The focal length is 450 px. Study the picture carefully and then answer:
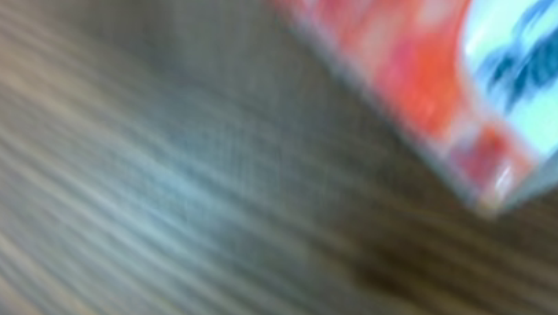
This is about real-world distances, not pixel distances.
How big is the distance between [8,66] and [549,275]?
6.90 inches

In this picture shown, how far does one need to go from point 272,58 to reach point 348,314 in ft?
0.220

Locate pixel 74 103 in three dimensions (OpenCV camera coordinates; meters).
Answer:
(-0.067, -0.017, 0.146)

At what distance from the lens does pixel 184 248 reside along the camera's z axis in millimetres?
134

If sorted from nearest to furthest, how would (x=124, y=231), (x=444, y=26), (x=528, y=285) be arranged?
(x=444, y=26), (x=528, y=285), (x=124, y=231)

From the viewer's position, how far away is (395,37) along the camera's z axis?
2.63 inches

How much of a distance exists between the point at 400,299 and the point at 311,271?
0.023 m

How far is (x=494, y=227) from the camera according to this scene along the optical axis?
0.093 meters

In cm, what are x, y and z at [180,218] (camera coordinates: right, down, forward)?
(-3.0, 1.8, 13.3)

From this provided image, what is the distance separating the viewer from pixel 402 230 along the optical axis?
102 millimetres

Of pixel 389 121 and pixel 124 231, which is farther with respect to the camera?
pixel 124 231

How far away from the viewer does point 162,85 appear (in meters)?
0.127

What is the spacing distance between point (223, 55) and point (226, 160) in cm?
2.7

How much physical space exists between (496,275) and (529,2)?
0.061 meters

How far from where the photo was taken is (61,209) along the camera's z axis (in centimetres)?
15.9

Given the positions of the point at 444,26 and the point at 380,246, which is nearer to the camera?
the point at 444,26

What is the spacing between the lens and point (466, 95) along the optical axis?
0.201 ft

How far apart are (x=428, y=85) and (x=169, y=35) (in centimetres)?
8.1

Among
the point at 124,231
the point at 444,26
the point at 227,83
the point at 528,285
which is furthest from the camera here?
the point at 124,231

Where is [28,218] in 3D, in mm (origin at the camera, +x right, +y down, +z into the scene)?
(-98, 24, 170)

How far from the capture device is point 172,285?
0.459ft

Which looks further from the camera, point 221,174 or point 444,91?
point 221,174

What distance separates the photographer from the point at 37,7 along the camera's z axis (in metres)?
0.146
